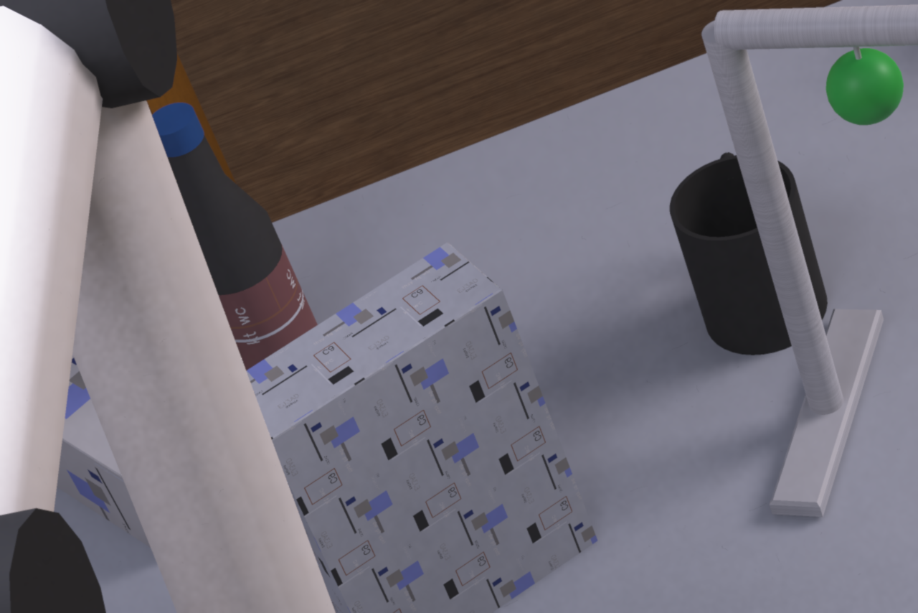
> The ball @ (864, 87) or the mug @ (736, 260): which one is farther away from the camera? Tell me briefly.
The more distant is the mug.
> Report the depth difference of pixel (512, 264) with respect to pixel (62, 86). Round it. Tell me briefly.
About 2 feet.
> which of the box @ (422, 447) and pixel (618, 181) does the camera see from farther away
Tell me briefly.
It would be pixel (618, 181).
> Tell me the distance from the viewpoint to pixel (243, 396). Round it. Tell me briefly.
Roughly 4 feet from the viewpoint.
